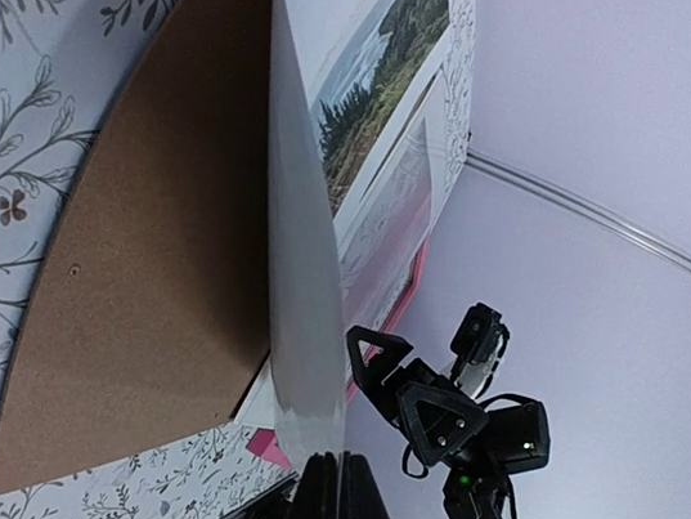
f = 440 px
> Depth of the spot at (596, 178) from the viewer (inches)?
29.0 in.
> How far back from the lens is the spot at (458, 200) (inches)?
36.5 in.
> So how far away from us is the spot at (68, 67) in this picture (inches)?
4.2 in.
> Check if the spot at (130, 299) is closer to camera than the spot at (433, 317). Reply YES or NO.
YES.
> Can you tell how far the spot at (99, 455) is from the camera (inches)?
7.7 in.
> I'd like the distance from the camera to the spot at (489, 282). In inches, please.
34.4 in.
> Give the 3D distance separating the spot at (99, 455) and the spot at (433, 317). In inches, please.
29.5 in.
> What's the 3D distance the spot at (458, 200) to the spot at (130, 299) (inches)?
33.0 in.
